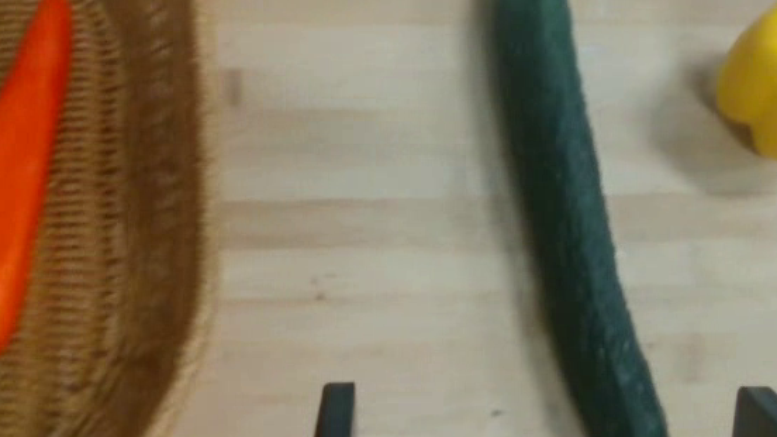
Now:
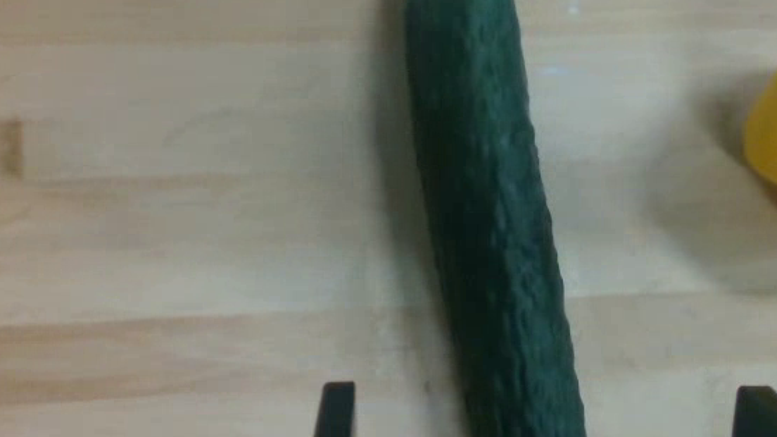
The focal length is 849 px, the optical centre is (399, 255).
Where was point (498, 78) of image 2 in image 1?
[559, 41]
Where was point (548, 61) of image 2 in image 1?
[583, 42]
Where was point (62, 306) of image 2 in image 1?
[271, 189]
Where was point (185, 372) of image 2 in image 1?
[350, 233]
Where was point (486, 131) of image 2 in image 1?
[552, 74]
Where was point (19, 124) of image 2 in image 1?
[238, 73]
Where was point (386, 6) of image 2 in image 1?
[475, 3]
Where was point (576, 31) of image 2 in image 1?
[602, 23]
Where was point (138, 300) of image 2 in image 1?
[319, 187]
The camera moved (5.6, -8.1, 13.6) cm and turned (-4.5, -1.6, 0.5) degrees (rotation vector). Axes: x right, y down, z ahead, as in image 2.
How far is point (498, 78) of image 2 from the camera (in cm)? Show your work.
Same point in image 1: (559, 41)
Lens distortion: small
Corrected for the turn = (559, 41) rotated by (4.5, 1.6, -0.5) degrees = (586, -35)
Disparity in y = -35 − 78 = -113 px
Pixels from centre = -35 − 255 = -290 px
Depth = (focal length × move down − pixels from centre × move ahead) ÷ disparity = (849 × (-8.1) − (-290) × 13.6) ÷ (-113) = (-6876.9 − (-3944)) ÷ (-113) = -2932.9 ÷ (-113) = 26.0 cm
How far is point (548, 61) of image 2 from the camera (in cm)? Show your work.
Same point in image 1: (583, 42)
Lens distortion: small
Corrected for the turn = (583, 42) rotated by (4.5, 1.6, -0.5) degrees = (610, -34)
Disparity in y = -34 − 61 = -95 px
Pixels from centre = -34 − 255 = -289 px
Depth = (focal length × move down − pixels from centre × move ahead) ÷ disparity = (849 × (-8.1) − (-289) × 13.6) ÷ (-95) = (-6876.9 − (-3930.4)) ÷ (-95) = -2946.5 ÷ (-95) = 31.0 cm
